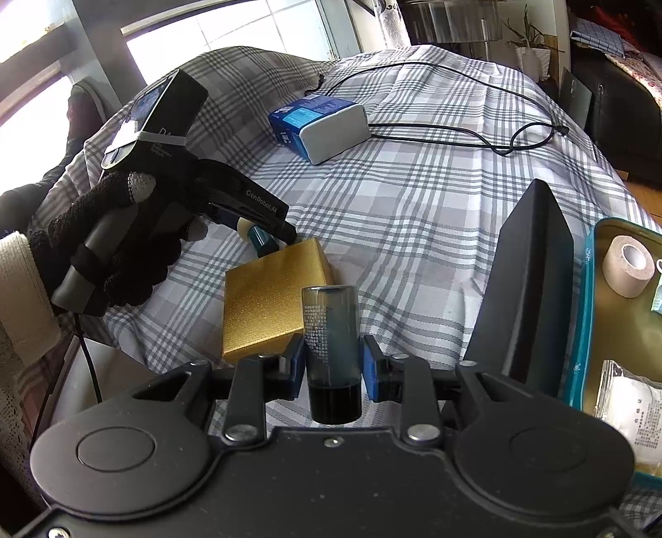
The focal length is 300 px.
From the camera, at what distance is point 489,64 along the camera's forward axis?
1.818 feet

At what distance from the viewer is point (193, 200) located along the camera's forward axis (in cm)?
20.1

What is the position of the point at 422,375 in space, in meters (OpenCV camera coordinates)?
(0.025, 0.030, 0.082)

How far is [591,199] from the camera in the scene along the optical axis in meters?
0.245

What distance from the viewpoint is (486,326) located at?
0.157 m

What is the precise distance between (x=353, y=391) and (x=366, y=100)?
0.542 m

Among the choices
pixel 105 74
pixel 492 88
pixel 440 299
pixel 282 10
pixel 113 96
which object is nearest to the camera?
pixel 440 299

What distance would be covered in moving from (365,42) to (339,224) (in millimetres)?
1263

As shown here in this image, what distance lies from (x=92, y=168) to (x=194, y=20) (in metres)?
2.629

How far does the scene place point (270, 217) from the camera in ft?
0.738

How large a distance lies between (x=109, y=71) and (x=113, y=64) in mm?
16

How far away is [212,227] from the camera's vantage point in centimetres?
37.2

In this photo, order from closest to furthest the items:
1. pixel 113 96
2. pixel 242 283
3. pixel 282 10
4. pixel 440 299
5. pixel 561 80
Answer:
1. pixel 440 299
2. pixel 242 283
3. pixel 113 96
4. pixel 561 80
5. pixel 282 10

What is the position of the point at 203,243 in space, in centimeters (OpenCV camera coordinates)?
(-15.8, -3.3, 35.4)

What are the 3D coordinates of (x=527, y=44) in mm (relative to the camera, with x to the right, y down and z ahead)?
(639, -741, 658)

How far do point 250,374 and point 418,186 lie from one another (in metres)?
0.273

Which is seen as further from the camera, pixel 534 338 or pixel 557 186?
pixel 557 186

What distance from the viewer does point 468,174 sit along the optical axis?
11.54 inches

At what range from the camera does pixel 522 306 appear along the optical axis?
0.123m

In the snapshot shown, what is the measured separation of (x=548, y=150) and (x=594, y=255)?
0.204 meters

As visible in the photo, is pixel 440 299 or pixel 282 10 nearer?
pixel 440 299

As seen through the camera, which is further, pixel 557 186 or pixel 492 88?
pixel 492 88

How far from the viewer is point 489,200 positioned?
0.849 feet
